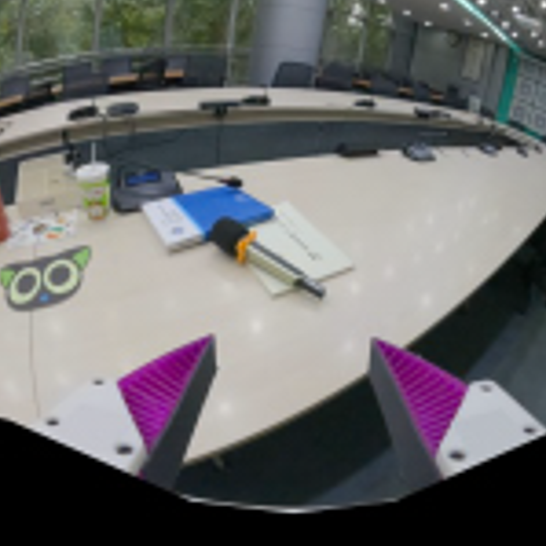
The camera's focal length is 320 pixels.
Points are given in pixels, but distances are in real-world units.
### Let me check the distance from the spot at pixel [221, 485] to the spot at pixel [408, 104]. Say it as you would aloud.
four hundred eleven centimetres

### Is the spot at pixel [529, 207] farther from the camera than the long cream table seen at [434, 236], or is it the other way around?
the spot at pixel [529, 207]

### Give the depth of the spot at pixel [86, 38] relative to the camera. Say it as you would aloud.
three hundred thirty-three centimetres

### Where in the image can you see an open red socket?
not in frame

